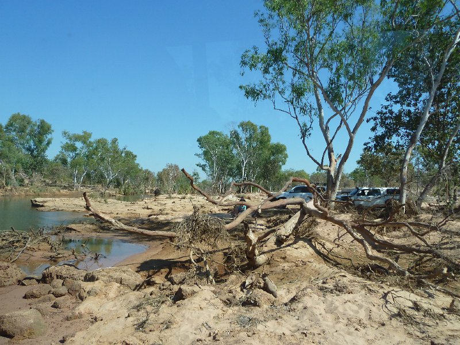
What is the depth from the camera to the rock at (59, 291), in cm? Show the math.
Opposite edges: (51, 293), (67, 289)
Actual size across the line of sight ≈ 34.7 cm
Size in pixels = √((67 - 51)² + (293 - 289)²) = 16 px
Focal length ≈ 320 px
Distance from the camera = focal length × actual size / size in pixels = 320 × 34.7 / 16 = 694.0 cm
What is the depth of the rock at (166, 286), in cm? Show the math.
Opposite edges: (158, 287), (171, 283)
Actual size across the line of sight ≈ 27.4 cm
Size in pixels = √((171 - 158)² + (287 - 283)²) = 14 px
Distance from the camera = focal length × actual size / size in pixels = 320 × 27.4 / 14 = 626.3 cm
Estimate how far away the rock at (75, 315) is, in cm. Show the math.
Opposite edges: (65, 318), (83, 314)
Actual size across the line of sight ≈ 31.8 cm
Size in pixels = √((83 - 65)² + (318 - 314)²) = 18 px
Distance from the camera = focal length × actual size / size in pixels = 320 × 31.8 / 18 = 565.3 cm
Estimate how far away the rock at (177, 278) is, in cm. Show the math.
Opposite edges: (168, 280), (186, 277)
Actual size across the line of sight ≈ 38.3 cm
Size in pixels = √((186 - 168)² + (280 - 277)²) = 18 px
Distance from the camera = focal length × actual size / size in pixels = 320 × 38.3 / 18 = 680.9 cm
